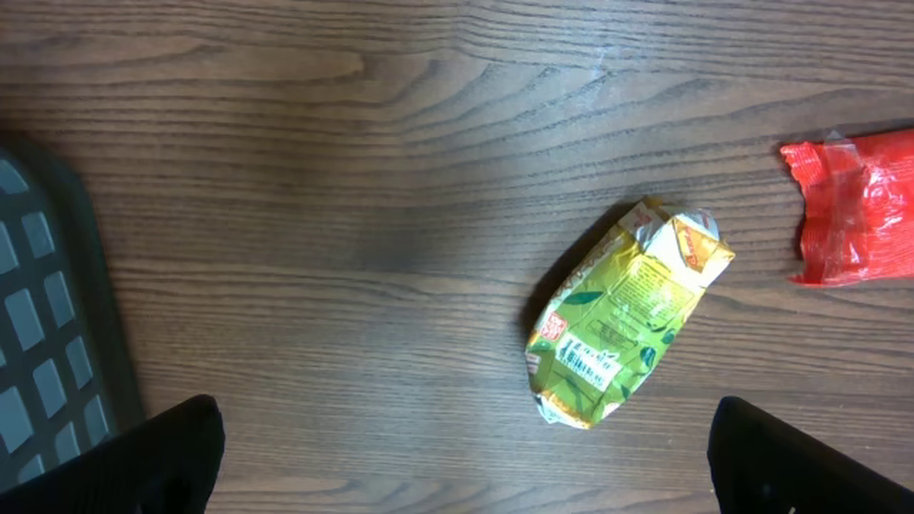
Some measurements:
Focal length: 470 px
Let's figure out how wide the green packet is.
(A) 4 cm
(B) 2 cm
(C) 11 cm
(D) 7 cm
D
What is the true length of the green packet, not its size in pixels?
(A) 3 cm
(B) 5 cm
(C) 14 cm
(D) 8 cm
C
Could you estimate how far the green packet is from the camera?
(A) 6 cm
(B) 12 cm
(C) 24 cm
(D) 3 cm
C
